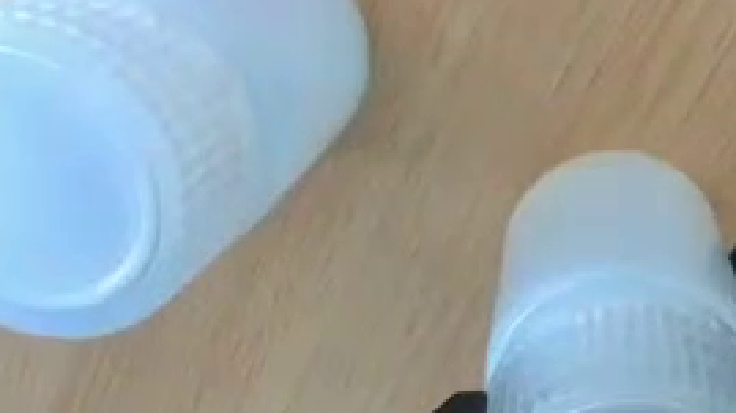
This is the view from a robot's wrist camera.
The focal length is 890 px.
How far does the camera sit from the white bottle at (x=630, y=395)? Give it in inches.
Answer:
I'd estimate 3 inches.
